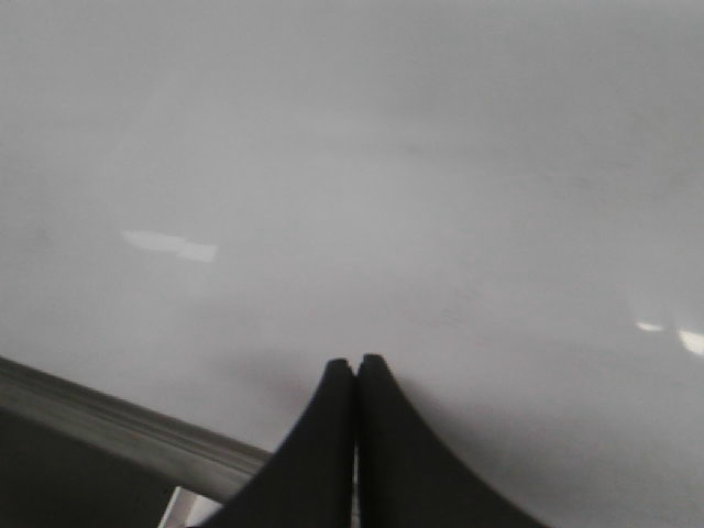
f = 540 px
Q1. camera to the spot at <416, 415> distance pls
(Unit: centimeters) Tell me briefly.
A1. The estimated depth of the spot at <416, 415> from the camera is 8.9 centimeters.

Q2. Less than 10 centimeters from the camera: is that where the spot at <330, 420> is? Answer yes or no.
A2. Yes.

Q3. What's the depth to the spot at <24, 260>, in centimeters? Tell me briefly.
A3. Along the camera's viewing axis, the spot at <24, 260> is 20.9 centimeters out.

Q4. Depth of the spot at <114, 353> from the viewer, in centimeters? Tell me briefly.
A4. From the viewpoint of this photo, the spot at <114, 353> is 19.8 centimeters away.

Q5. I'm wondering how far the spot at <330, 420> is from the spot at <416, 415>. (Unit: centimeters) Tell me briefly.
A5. The real-world distance between the spot at <416, 415> and the spot at <330, 420> is approximately 1.4 centimeters.

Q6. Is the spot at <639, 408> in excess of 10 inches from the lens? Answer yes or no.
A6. No.

